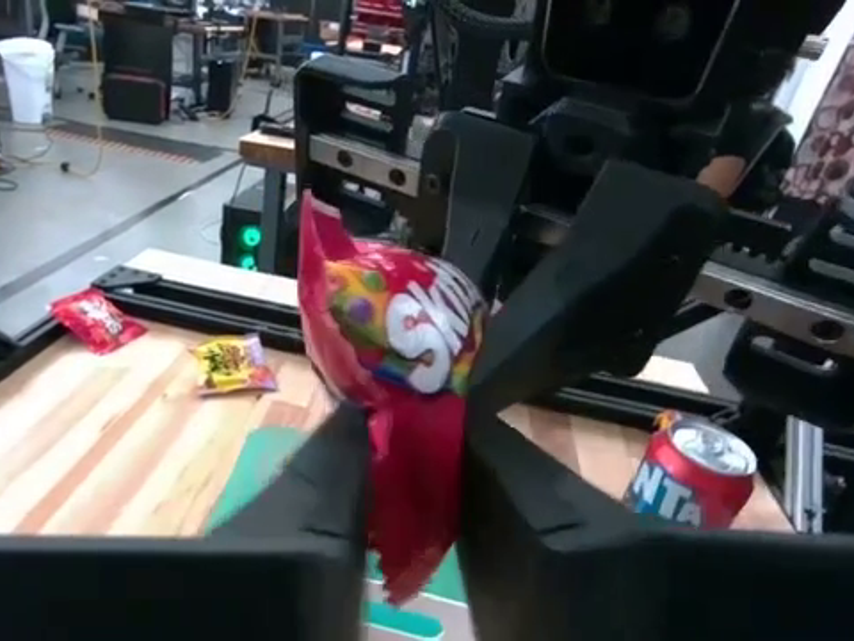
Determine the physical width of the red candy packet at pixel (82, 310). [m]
0.050 m.
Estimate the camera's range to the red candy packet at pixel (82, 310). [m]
0.619 m.
